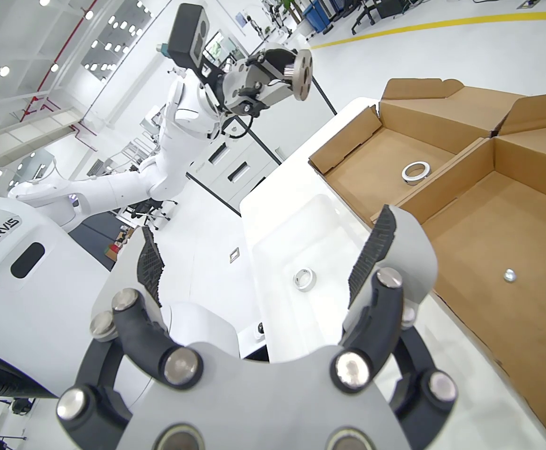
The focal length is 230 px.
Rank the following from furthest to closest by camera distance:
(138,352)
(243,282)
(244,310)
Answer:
(243,282)
(244,310)
(138,352)

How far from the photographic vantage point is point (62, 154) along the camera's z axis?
493.1 cm

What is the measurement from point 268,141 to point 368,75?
76.46 inches

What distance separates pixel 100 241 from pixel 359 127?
14.205 feet

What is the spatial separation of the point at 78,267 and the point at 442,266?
0.583 metres

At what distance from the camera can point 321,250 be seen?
496mm

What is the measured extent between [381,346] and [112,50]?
6.827m

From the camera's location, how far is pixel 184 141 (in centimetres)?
44.4

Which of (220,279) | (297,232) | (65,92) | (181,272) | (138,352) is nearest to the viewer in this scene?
(138,352)

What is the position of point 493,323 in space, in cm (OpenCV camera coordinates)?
(25.6, 11.6, 25.4)

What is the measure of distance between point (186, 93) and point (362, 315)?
1.516ft

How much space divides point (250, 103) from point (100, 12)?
6.265 m

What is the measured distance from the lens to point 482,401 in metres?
0.227

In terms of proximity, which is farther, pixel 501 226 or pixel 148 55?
pixel 148 55

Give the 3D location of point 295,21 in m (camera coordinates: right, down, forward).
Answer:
(0.436, -4.105, 4.263)

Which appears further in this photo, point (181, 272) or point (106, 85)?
point (106, 85)

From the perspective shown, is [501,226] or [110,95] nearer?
[501,226]

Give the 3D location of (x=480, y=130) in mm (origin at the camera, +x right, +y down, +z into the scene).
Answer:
(323, -146, 333)

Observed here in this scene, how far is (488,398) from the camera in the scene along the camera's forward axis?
22.5 cm

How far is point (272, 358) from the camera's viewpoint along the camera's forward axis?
0.433m

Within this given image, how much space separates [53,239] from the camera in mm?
365

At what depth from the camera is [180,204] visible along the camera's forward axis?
4.472 meters

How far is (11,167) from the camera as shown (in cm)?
424.0
